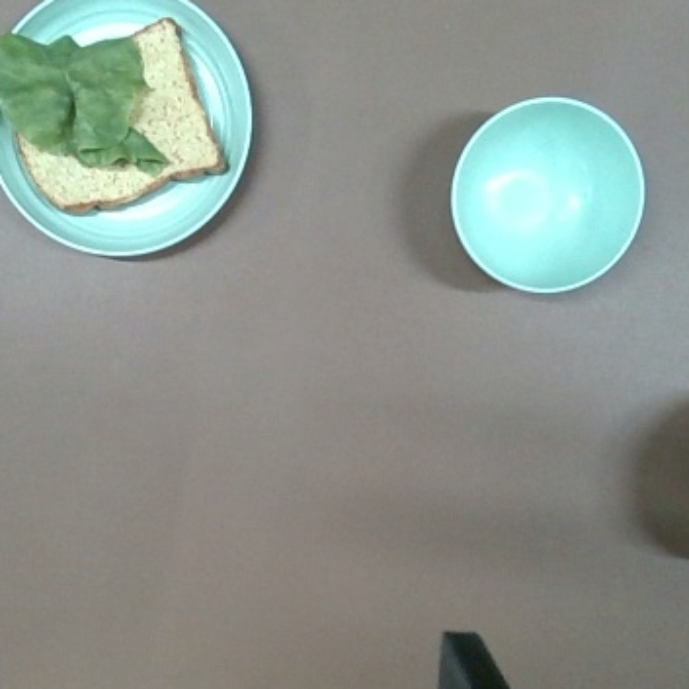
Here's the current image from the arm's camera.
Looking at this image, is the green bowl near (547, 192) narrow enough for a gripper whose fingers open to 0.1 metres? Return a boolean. false
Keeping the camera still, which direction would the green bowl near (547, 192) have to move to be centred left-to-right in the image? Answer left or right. left
